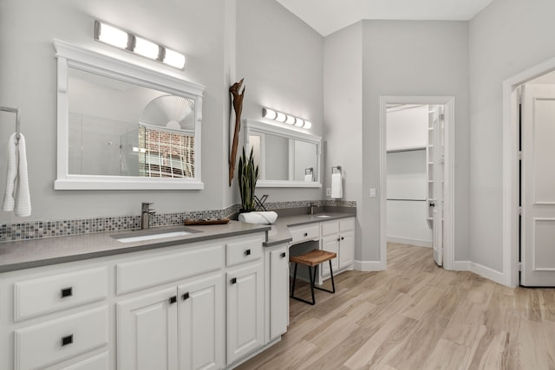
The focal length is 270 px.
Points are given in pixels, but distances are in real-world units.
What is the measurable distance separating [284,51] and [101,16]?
2099mm

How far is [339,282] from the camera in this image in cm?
324

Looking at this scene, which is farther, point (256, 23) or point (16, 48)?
point (256, 23)

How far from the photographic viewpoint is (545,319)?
2334 mm

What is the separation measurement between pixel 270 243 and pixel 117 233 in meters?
0.97

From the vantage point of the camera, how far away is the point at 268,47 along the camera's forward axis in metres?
3.14

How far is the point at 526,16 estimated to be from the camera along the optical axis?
287cm

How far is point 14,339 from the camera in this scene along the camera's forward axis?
3.20 ft

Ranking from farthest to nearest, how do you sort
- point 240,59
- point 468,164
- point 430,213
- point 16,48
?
point 430,213
point 468,164
point 240,59
point 16,48

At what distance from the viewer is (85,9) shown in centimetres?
167

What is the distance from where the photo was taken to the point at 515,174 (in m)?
3.08

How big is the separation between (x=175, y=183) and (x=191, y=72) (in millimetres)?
916

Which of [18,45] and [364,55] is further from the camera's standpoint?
[364,55]

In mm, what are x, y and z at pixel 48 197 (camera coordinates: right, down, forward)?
(-1289, 73, 1527)

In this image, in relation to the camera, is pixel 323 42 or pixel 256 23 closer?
pixel 256 23

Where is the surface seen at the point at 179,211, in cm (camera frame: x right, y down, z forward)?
(-76, 21, 211)

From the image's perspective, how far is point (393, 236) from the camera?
5488 millimetres

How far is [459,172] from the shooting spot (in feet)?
11.9

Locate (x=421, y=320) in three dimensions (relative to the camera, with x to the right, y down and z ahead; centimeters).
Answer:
(124, 116, 233)

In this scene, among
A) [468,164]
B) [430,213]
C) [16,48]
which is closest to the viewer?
[16,48]

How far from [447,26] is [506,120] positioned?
5.03ft

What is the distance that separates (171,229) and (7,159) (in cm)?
92

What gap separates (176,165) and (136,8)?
113 centimetres
